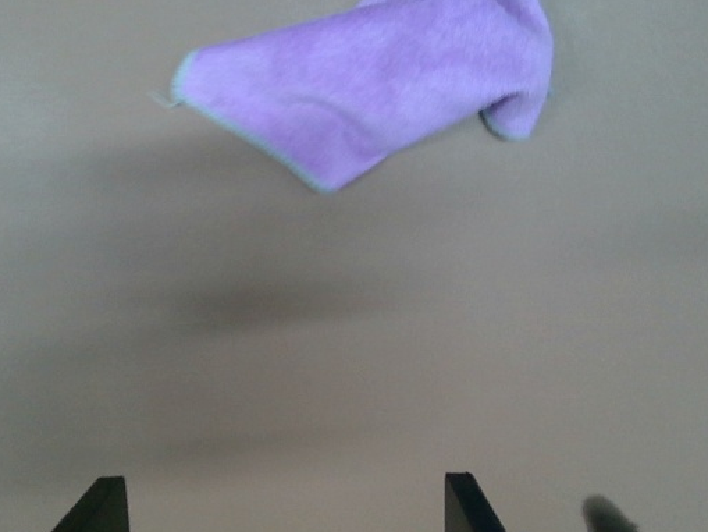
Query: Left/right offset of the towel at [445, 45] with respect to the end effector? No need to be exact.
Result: Right 0.09 m.
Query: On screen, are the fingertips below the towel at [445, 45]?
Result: Yes.
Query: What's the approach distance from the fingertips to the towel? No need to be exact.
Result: 0.18 m.
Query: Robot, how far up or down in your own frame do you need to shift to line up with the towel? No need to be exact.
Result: Up 0.18 m.
